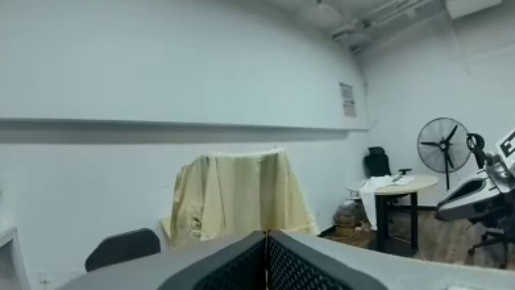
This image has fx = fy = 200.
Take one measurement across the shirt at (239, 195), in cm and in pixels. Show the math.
Physical size ≈ 44.3 cm
Edges: (171, 203), (300, 189)
Size in pixels = √((300 - 171)² + (203 - 189)²) = 130 px
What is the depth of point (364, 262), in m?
0.062
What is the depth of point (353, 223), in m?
2.478
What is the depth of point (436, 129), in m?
2.421
